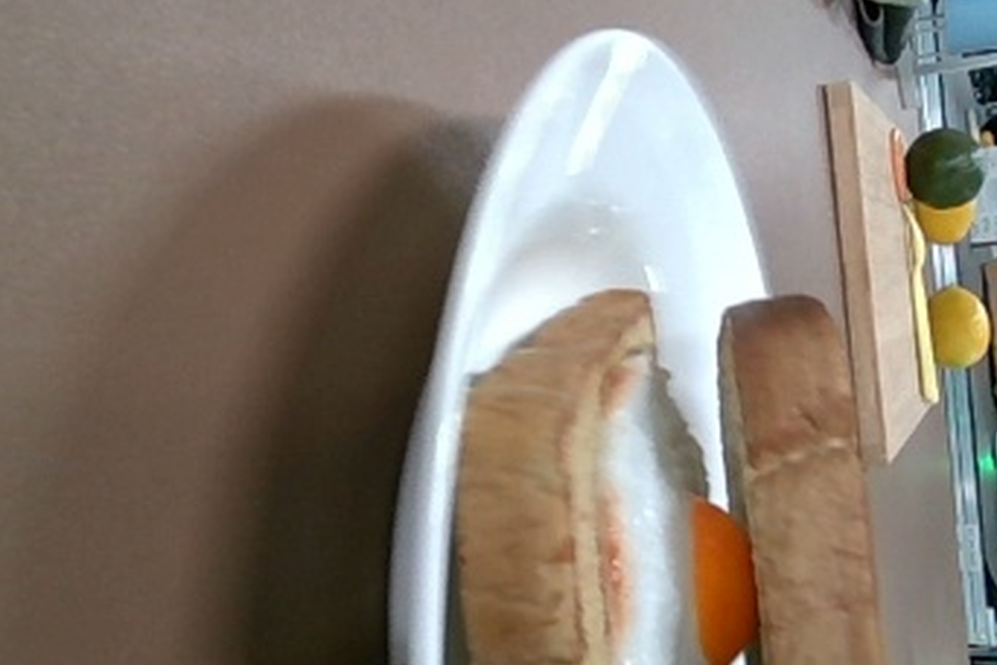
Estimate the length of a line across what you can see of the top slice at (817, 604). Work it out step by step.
Real size ≈ 1.9 cm
Edge pixels: (762, 611), (878, 597)
Apparent size = √((878 - 762)² + (611 - 597)²) = 117 px
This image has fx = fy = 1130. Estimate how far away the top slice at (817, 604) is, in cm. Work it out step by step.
Depth = focal length · real size / apparent size = 1130 · 1.9 / 117 = 18.4 cm
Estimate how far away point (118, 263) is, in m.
0.137
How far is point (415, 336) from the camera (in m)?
0.203
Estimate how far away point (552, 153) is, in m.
0.220
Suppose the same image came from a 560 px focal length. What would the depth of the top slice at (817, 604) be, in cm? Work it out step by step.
Depth = focal length · real size / apparent size = 560 · 1.9 / 117 = 9.1 cm
